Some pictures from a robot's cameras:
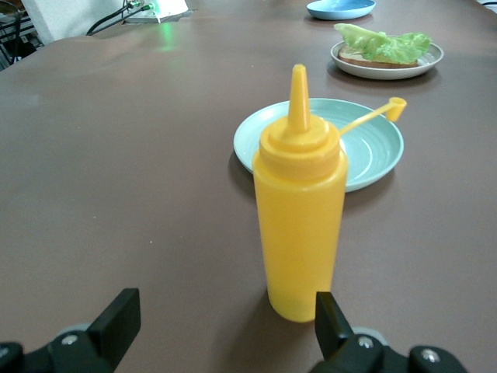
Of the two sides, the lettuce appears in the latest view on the right.
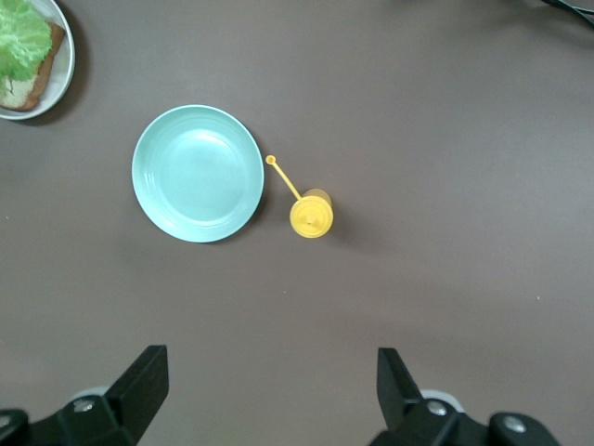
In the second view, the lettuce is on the left.
